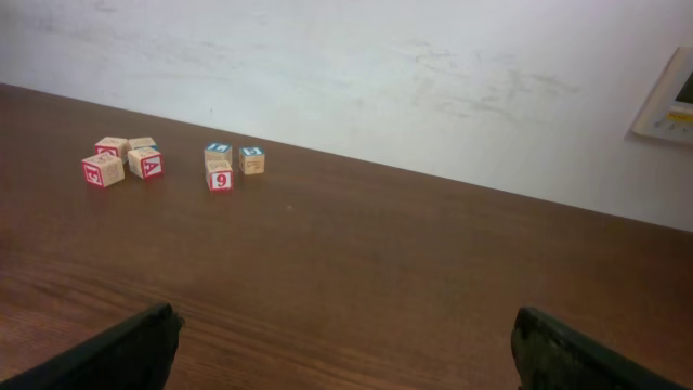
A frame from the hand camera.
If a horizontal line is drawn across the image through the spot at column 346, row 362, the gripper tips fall above it.
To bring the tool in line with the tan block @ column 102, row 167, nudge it left.
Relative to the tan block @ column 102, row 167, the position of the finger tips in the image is lower.
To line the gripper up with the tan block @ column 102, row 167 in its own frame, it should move 29.5 cm left and 7.5 cm down.
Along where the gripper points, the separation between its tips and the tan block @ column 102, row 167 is 32.4 cm.
